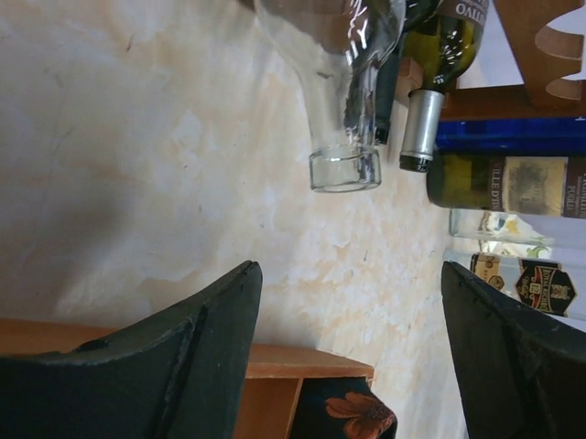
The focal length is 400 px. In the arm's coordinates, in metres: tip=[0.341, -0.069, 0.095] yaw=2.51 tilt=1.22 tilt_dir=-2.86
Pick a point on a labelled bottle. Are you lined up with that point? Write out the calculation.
Labelled bottle: at (538, 230)
Going straight down, the gripper lands at: (200, 255)
Gap right in the image ≈ 0.432 m
Gap up in the image ≈ -0.005 m, after correcting for the viewing angle (in raw pixels, the point is above the landing spot)
Image right, in the arm's axes = (cos(yaw), sin(yaw)) = (cos(2.51), sin(2.51)) = (-0.807, 0.590)
Image up, in the arm's axes = (-sin(yaw), cos(yaw)) = (-0.590, -0.807)
Move = gap right × image right + gap up × image up = 0.432 × (-0.807, 0.590) + (-0.005) × (-0.590, -0.807) = (-0.346, 0.259) m
Target = tip + move = (0.341, -0.069) + (-0.346, 0.259) = (-0.005, 0.190) m
Length of the move = √((-0.346)² + 0.259²) = 0.432 m
Lined up (within 0.02 m)? 0.432 ≥ 0.02, so no
